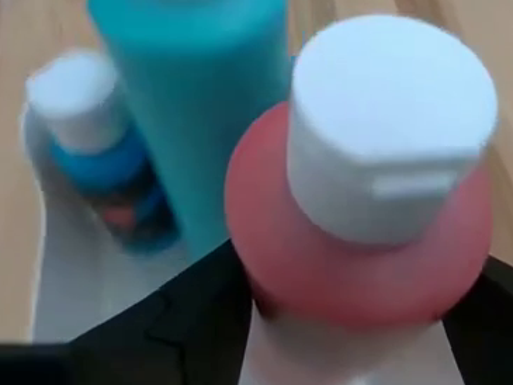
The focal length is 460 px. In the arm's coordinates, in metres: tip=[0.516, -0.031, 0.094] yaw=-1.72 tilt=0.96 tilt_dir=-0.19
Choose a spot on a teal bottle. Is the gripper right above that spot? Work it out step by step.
Teal bottle: pixel (198, 48)
Where the gripper would land: (345, 253)
Error right in the picture ≈ -0.035 m
Error up in the picture ≈ 0.031 m
Picture right, in the arm's axes = (cos(yaw), sin(yaw)) = (cos(-1.72), sin(-1.72)) = (-0.149, -0.989)
Picture up, in the arm's axes = (-sin(yaw), cos(yaw)) = (0.989, -0.149)
Move = error right · picture right + error up · picture up = -0.035 · (-0.149, -0.989) + 0.031 · (0.989, -0.149) = (0.036, 0.030) m
New position = tip + move = (0.516, -0.031) + (0.036, 0.030) = (0.552, -0.001) m
Length of the move = √(0.036² + 0.030²) = 0.047 m
Lined up (within 0.02 m)? 0.047 ≥ 0.02, so no
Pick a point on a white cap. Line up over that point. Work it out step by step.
White cap: pixel (366, 225)
Where the gripper would land: (345, 253)
Error right in the picture ≈ -0.005 m (as if seen from straight overhead; perspective puts the point's pixel right of the landing spot)
Error up in the picture ≈ -0.017 m (as if seen from straight overhead; perspective puts the point's pixel above the landing spot)
Picture right, in the arm's axes = (cos(yaw), sin(yaw)) = (cos(-1.72), sin(-1.72)) = (-0.149, -0.989)
Picture up, in the arm's axes = (-sin(yaw), cos(yaw)) = (0.989, -0.149)
Move = error right · picture right + error up · picture up = -0.005 · (-0.149, -0.989) + (-0.017) · (0.989, -0.149) = (-0.016, 0.007) m
New position = tip + move = (0.516, -0.031) + (-0.016, 0.007) = (0.500, -0.024) m
Length of the move = √((-0.016)² + 0.007²) = 0.017 m
Lined up already (within 0.02 m)? 0.017 < 0.02, so yes
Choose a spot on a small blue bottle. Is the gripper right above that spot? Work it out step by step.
Small blue bottle: pixel (98, 152)
Where the gripper would land: (345, 253)
Error right in the picture ≈ -0.078 m
Error up in the picture ≈ 0.045 m
Picture right, in the arm's axes = (cos(yaw), sin(yaw)) = (cos(-1.72), sin(-1.72)) = (-0.149, -0.989)
Picture up, in the arm's axes = (-sin(yaw), cos(yaw)) = (0.989, -0.149)
Move = error right · picture right + error up · picture up = -0.078 · (-0.149, -0.989) + 0.045 · (0.989, -0.149) = (0.056, 0.070) m
New position = tip + move = (0.516, -0.031) + (0.056, 0.070) = (0.572, 0.039) m
Length of the move = √(0.056² + 0.070²) = 0.090 m
Lined up (within 0.02 m)? 0.090 ≥ 0.02, so no
